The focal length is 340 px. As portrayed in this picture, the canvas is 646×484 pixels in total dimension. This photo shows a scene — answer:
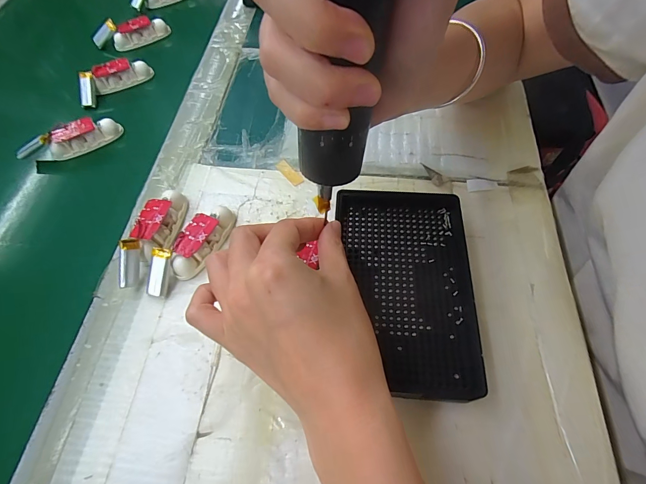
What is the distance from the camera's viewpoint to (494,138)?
0.303 meters

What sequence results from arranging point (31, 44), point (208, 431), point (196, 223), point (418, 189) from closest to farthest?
point (208, 431) → point (196, 223) → point (418, 189) → point (31, 44)

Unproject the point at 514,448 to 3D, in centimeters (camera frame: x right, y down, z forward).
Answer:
(11.2, 12.0, 19.8)

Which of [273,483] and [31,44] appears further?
[31,44]

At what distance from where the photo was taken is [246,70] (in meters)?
0.372

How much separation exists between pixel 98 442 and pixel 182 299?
9.4cm

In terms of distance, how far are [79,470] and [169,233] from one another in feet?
0.508

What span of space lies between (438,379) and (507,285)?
9.2cm

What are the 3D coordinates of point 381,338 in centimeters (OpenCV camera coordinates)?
(3.7, 6.1, 21.5)

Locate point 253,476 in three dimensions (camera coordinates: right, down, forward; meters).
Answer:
(-0.040, 0.134, 0.193)

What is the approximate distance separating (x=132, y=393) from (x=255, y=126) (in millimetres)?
245

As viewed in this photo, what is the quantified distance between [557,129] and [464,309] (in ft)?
1.980

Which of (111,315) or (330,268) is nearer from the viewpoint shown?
(330,268)

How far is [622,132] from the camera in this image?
0.239 meters

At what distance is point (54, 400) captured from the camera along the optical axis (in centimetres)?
21.4

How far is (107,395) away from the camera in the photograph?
0.703 ft

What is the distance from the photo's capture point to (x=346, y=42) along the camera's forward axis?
11.5 centimetres

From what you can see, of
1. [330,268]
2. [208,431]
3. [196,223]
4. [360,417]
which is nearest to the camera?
[360,417]

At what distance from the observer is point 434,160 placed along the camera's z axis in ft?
0.961

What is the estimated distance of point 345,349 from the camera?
0.148m

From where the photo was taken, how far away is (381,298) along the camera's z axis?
22.7 centimetres

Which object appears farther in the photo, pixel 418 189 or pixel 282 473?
pixel 418 189

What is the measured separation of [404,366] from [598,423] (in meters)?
0.121
